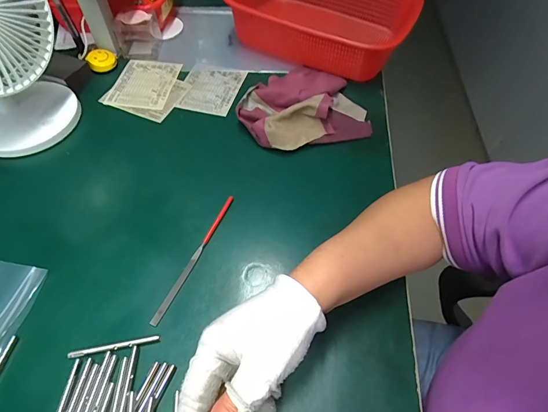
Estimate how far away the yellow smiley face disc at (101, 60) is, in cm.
54.6
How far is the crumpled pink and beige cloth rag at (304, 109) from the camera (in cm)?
48.1
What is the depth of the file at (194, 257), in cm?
36.0
